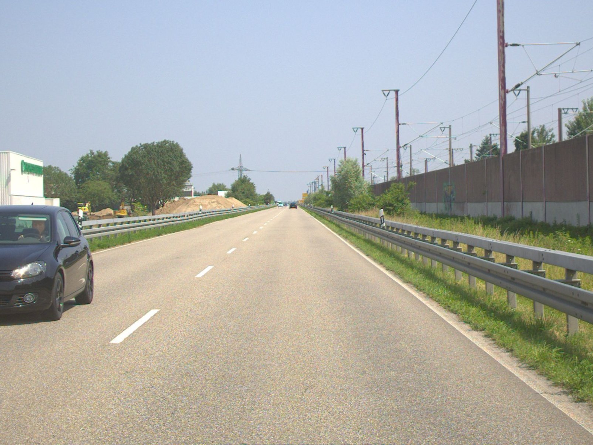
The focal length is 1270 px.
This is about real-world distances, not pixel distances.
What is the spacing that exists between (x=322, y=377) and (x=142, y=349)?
262 centimetres

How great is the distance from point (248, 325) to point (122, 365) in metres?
3.92

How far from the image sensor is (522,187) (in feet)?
190

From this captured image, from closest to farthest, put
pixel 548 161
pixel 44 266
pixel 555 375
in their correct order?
pixel 555 375 < pixel 44 266 < pixel 548 161

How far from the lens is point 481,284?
21.6 m

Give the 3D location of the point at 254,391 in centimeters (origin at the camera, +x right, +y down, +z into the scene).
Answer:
(-34, 135, 1021)

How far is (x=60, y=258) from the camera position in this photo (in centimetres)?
1690

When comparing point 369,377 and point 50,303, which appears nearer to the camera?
point 369,377

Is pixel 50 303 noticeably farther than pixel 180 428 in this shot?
Yes

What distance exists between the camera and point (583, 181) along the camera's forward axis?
45.0m

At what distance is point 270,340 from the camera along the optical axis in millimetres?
13974

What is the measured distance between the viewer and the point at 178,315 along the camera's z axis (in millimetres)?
16628

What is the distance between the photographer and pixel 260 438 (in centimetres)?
824

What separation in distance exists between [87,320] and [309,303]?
403cm

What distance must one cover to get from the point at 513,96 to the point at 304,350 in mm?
48160

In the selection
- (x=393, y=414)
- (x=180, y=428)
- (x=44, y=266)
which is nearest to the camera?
(x=180, y=428)

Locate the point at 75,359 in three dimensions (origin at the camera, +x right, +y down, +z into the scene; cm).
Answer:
(-211, 130, 1216)

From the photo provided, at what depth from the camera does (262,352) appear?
12.8 metres

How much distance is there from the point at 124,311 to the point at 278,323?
261 centimetres

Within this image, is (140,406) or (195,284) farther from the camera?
(195,284)

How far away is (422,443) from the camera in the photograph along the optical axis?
319 inches

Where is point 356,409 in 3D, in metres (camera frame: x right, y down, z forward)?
(0.44, 1.36, 9.32)

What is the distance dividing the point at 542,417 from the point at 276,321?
7.25 metres
